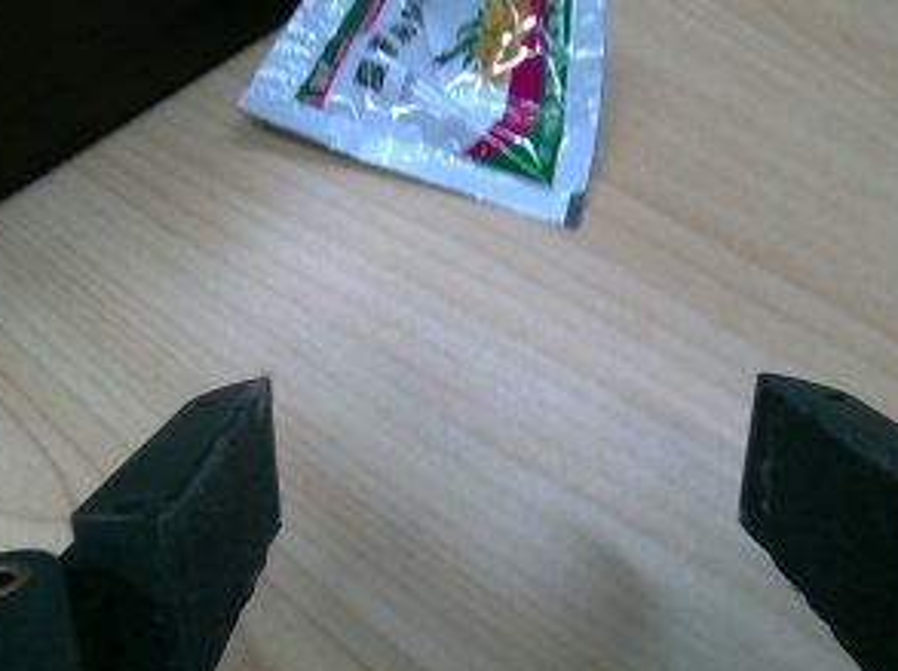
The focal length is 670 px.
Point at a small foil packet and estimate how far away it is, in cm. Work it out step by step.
Location: (445, 87)
Endpoints: (240, 98), (598, 112)
Apparent size = sqrt((598 - 240)^2 + (112 - 98)^2) = 358 px
True size ≈ 8.6 cm
Distance from the camera = focal length * true size / apparent size = 670 * 8.6 / 358 = 16.1 cm
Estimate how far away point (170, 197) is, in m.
0.147
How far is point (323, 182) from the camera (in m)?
0.154
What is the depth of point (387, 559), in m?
0.117
